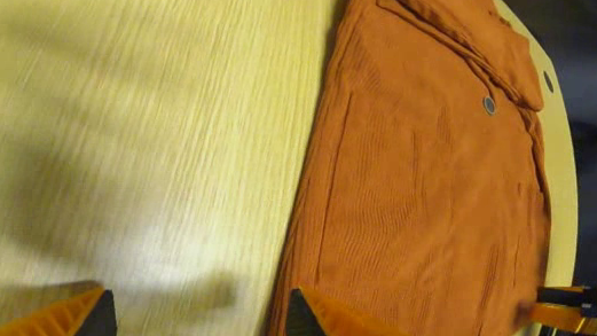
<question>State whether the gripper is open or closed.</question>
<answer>It is open.</answer>
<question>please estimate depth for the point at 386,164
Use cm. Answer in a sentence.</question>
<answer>The point at 386,164 sits about 23.7 centimetres away.</answer>
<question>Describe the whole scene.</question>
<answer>An orange garment with a button lies on a light wood-grain tabletop, covering much of the right side of the view. Orange and black gripper fingers show along the bottom edge, and another orange and black object is at the lower right. The area beyond the table's curved edge is dark.</answer>
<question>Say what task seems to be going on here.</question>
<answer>The robot seems to be handling or folding a piece of clothing on a table.</answer>
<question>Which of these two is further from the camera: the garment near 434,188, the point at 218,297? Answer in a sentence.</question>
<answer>The farther one is the garment near 434,188.</answer>
